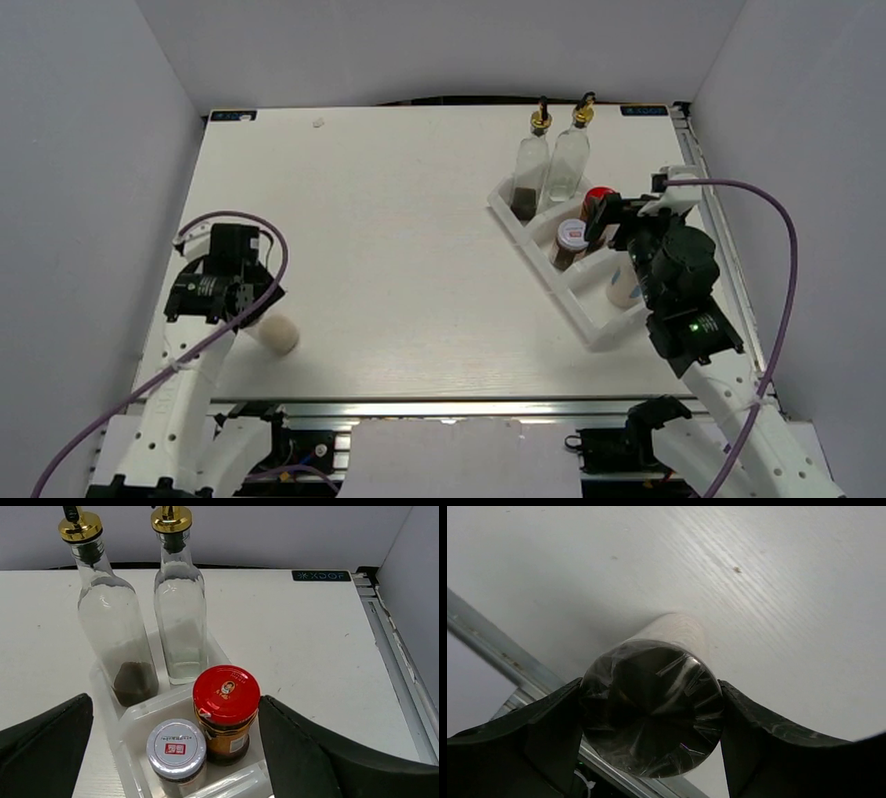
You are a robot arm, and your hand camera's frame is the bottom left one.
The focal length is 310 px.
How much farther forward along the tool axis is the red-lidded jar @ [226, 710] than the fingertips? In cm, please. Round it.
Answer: The approach-axis offset between the TCP and the red-lidded jar @ [226, 710] is 7 centimeters.
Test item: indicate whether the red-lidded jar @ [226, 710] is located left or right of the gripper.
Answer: Relative to my fingers, the red-lidded jar @ [226, 710] is on my right.
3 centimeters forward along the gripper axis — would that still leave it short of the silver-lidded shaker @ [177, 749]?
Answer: yes
